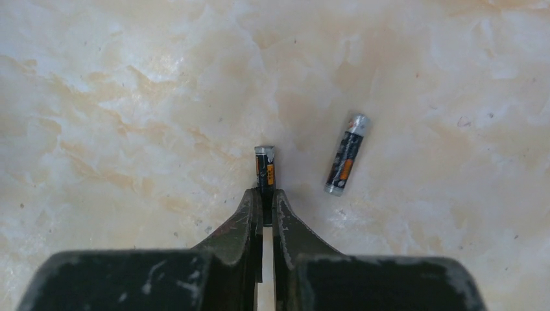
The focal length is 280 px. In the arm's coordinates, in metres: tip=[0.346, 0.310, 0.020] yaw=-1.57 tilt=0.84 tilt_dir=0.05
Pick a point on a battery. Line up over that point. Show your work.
Battery: at (264, 170)
Spot straight below the gripper: (268, 194)
Gap right in the image: about -0.002 m
Gap up in the image: about 0.014 m
Image right, in the arm's axes = (cos(yaw), sin(yaw)) = (cos(-1.57), sin(-1.57)) = (0.001, -1.000)
Image up, in the arm's axes = (-sin(yaw), cos(yaw)) = (1.000, 0.001)
Move = gap right * image right + gap up * image up = -0.002 * (0.001, -1.000) + 0.014 * (1.000, 0.001) = (0.014, 0.002) m
Goal = tip + move = (0.346, 0.310) + (0.014, 0.002) = (0.360, 0.312) m
Length of the move = sqrt(0.014^2 + 0.002^2) = 0.014 m
Lined up before moving (within 0.02 m)? 0.014 < 0.02, so yes
